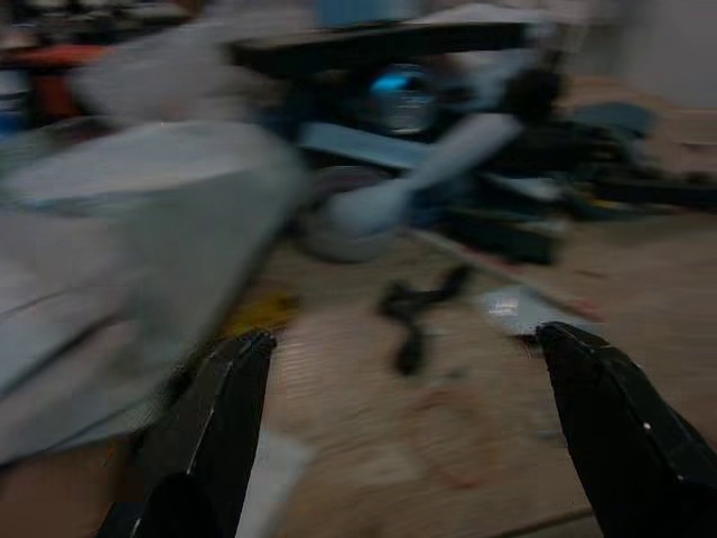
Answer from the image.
Query: Please tell me the depth of the point at [502, 356] as seen from the camera.
Result: 278 millimetres
Query: What's the z-distance of the point at [440, 298] from the camera?
Result: 315 millimetres
Query: quick check: the point at [296, 491] or the point at [374, 131] closer to cam?
Result: the point at [296, 491]
Query: Judging from the image, how far is the point at [319, 219] from the point at [440, 298]?
Result: 109 millimetres
Query: For the log: distance between the point at [502, 356] and the point at [157, 398]?
Result: 190 millimetres
Query: Who's farther from the camera here, the point at [157, 398] or the point at [319, 219]?
Result: the point at [319, 219]
Query: Compute the depth of the point at [192, 461] in camera coordinates.
Result: 63 millimetres
